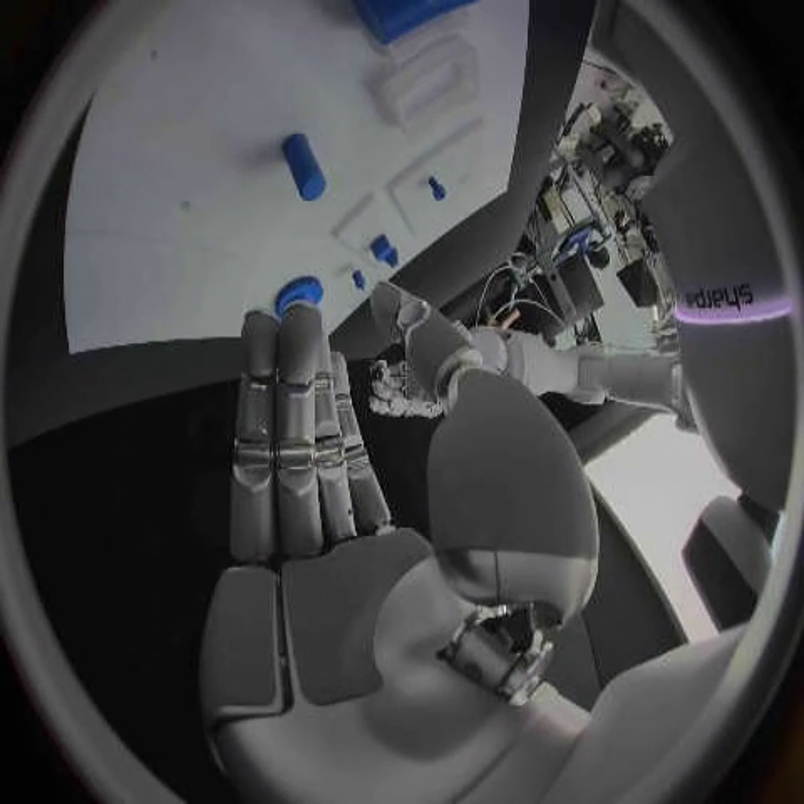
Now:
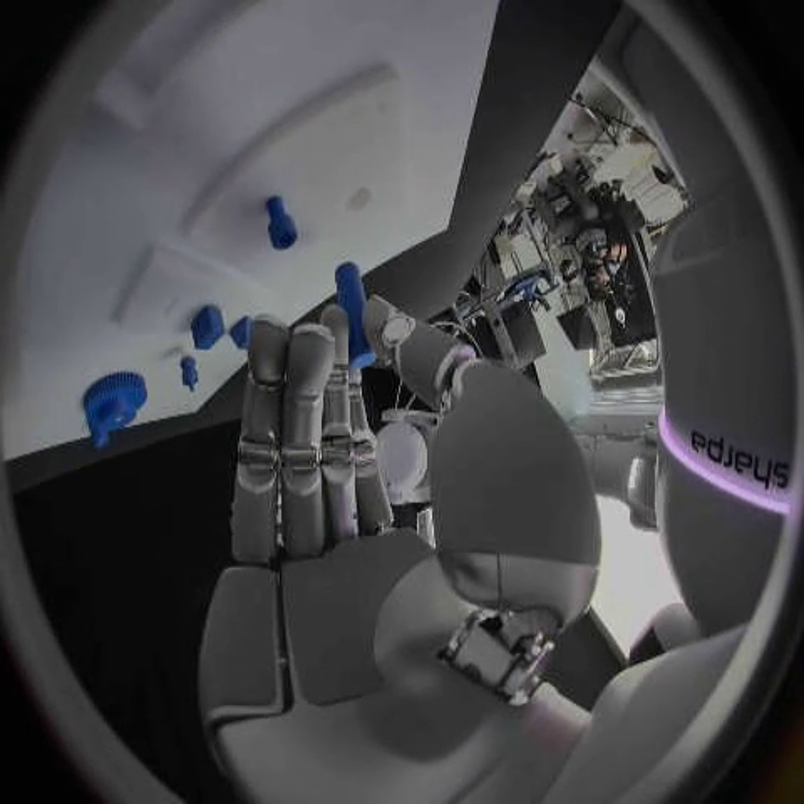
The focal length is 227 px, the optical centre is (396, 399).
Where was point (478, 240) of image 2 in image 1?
[527, 196]
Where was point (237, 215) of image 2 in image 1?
[412, 182]
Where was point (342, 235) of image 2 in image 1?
[450, 197]
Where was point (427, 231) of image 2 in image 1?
[492, 193]
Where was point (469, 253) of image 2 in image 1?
[522, 207]
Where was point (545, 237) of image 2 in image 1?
[595, 188]
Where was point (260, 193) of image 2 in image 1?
[424, 173]
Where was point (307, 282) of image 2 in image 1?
[427, 226]
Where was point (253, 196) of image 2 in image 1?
[422, 174]
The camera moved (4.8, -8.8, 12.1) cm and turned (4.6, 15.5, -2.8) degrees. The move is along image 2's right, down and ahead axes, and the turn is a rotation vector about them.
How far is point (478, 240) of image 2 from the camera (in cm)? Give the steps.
Match in image 1: (527, 196)
Lens distortion: too large to triangulate
Depth by eye ≈ 27.4 cm
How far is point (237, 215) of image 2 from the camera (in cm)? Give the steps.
Match in image 1: (412, 182)
Lens distortion: too large to triangulate
Depth by eye ≈ 7.8 cm
